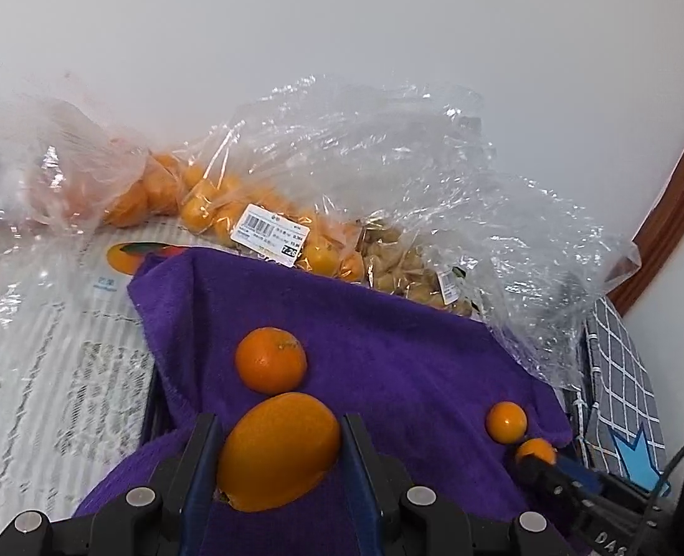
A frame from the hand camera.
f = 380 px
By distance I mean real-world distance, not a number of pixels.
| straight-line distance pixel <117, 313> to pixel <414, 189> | 29 cm |
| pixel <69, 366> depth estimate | 17 cm |
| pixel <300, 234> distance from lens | 32 cm |
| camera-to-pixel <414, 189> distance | 37 cm |
